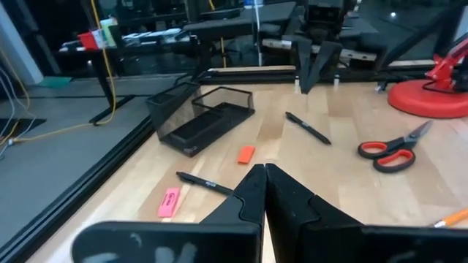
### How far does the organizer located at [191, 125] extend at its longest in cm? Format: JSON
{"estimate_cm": 22.5}

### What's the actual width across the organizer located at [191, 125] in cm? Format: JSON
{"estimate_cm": 13.9}

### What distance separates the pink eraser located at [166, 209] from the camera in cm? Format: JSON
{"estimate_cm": 33.8}

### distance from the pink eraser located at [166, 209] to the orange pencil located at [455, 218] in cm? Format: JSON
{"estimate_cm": 36.2}

